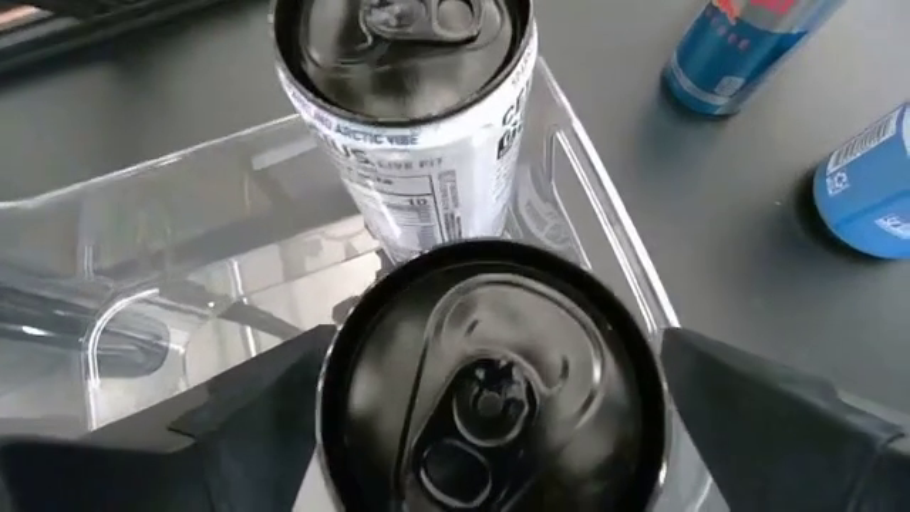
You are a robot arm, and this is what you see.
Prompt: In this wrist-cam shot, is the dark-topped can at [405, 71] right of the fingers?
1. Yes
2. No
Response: 2.

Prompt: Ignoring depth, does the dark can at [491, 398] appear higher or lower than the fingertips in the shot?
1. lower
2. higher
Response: 1.

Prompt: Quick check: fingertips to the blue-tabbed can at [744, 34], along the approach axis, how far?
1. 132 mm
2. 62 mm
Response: 1.

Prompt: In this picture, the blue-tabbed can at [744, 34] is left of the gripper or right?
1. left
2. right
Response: 2.

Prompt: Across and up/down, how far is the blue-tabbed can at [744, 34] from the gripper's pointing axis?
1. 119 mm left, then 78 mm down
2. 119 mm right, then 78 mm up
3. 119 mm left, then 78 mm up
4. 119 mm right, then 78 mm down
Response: 2.

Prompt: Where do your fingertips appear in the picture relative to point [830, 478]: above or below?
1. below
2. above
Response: 2.

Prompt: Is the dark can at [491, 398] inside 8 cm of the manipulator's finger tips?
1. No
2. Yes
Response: 2.

